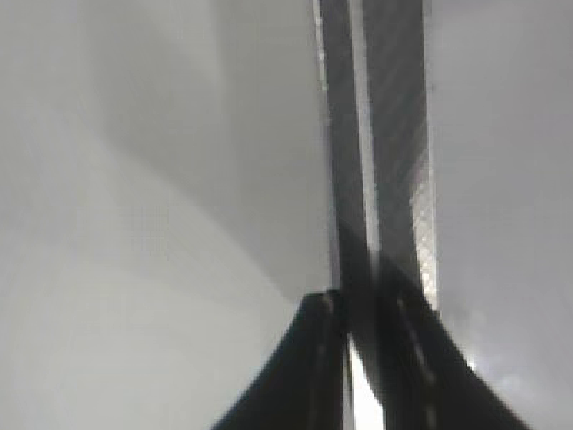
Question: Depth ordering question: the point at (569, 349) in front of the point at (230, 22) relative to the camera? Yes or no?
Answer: no

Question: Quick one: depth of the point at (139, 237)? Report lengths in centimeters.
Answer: 12.1

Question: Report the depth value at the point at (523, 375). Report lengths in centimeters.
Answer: 13.0

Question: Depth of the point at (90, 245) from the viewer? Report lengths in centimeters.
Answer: 12.2

